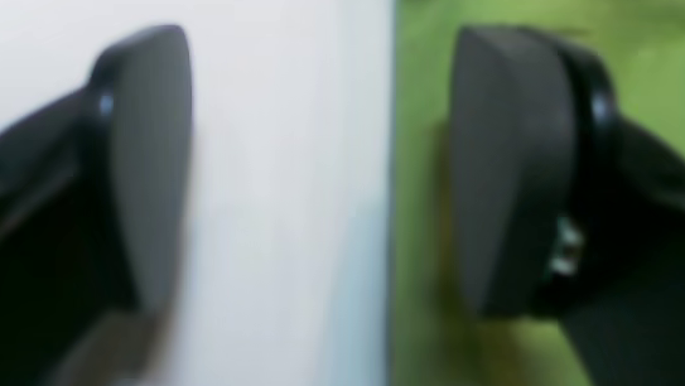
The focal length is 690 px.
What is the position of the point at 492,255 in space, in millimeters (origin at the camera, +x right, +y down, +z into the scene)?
(19, 8, 91)

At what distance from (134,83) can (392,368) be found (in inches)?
3.01

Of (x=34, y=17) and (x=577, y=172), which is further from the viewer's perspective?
(x=34, y=17)

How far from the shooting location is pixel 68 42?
12.0 centimetres

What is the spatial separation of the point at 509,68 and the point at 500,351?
0.06m

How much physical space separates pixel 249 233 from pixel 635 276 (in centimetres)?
7.3

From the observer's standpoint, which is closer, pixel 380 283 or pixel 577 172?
pixel 577 172

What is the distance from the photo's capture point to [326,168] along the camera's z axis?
0.460ft

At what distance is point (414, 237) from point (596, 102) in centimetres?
5.6

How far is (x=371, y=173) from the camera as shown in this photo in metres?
0.14

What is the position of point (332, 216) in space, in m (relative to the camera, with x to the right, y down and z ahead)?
(-0.002, 0.004, 0.140)

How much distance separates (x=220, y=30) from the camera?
0.434 ft

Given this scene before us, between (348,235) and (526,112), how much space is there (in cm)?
6.7

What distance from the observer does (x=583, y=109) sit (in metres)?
0.08

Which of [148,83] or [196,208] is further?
[196,208]

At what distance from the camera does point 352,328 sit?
0.462 feet

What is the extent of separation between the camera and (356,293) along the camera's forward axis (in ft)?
0.47

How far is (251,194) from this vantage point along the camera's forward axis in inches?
5.25

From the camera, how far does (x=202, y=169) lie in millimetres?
129

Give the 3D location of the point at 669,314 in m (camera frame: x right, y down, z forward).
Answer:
(0.035, 0.013, 0.076)
